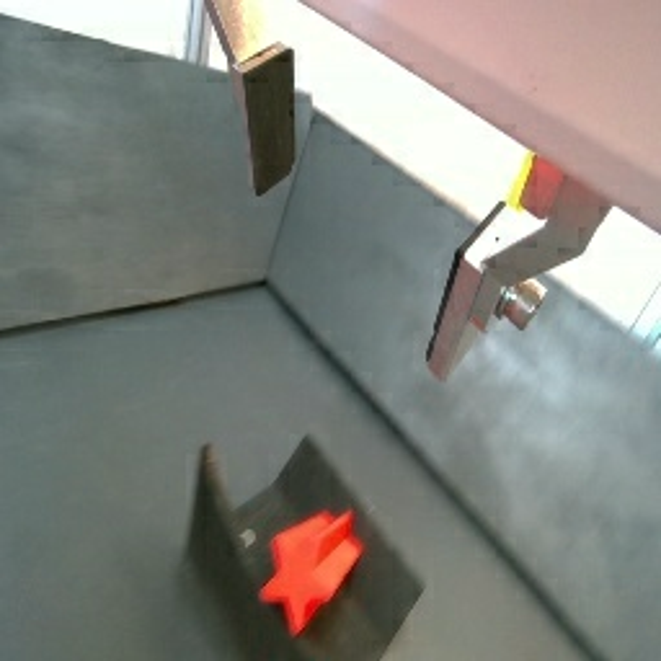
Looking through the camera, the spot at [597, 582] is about 33 cm away.
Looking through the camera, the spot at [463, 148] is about 55 cm away.
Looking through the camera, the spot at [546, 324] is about 41 cm away.
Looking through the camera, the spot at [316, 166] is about 57 cm away.
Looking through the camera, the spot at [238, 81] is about 13 cm away.
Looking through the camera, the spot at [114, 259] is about 40 cm away.
